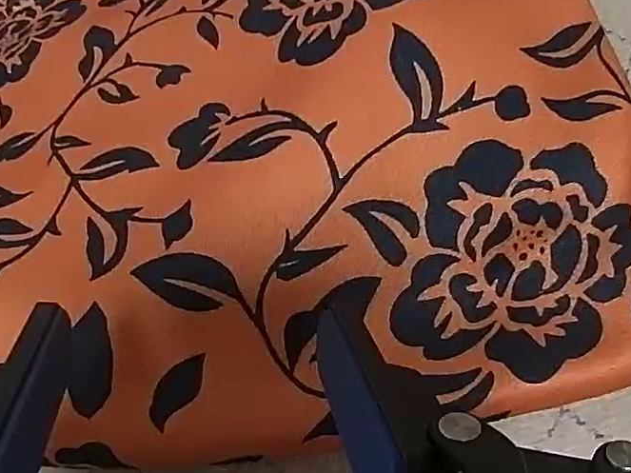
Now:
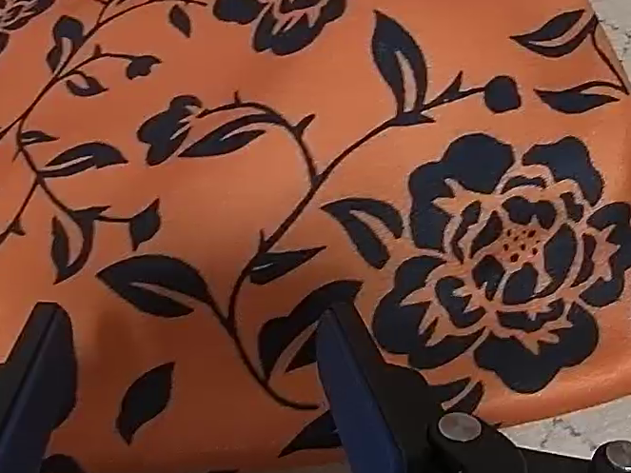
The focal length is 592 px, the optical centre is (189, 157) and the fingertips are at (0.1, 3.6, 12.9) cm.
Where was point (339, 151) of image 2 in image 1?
[360, 156]
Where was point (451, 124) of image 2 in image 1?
[464, 131]
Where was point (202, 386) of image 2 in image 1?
[230, 376]
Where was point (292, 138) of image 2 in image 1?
[316, 144]
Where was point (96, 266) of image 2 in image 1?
[130, 264]
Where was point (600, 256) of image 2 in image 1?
[603, 255]
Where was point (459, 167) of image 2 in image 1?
[471, 171]
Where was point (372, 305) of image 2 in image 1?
[390, 301]
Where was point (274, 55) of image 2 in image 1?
[298, 65]
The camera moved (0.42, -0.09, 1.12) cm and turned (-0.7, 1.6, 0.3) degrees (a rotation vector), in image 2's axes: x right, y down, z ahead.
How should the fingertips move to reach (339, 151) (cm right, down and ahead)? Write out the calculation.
Same point in image 1: (360, 156)
Lens distortion: small
With the camera's turn undone = (360, 156) rotated by (0.7, -1.6, -0.3) degrees = (342, 148)
Parallax in x = 342 - 339 = 3 px, too small to triangulate
Depth by eye ~ 16.0 cm
Right of the camera = (x - centre x) * depth / focal length = (339 - 189) * 16.0 / 592 = 4.1 cm
Down from the camera = (y - centre y) * depth / focal length = (151 - 157) * 16.0 / 592 = -0.2 cm
Offset = (right, down, depth) - fingertips = (4.1, -0.2, 16.0) - (0.1, 3.6, 12.9) = (4.0, -3.8, 3.1) cm
Is that point where the fingertips would close? no
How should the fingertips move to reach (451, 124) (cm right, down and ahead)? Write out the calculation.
Same point in image 1: (464, 131)
Lens distortion: too large to triangulate
Depth by eye ~ 15.1 cm
Right of the camera ~ 7.2 cm
Down from the camera ~ -0.9 cm
Offset = (right, down, depth) - fingertips = (7.2, -0.9, 15.1) - (0.1, 3.6, 12.9) = (7.1, -4.5, 2.2) cm
Is that point where the fingertips would close? no
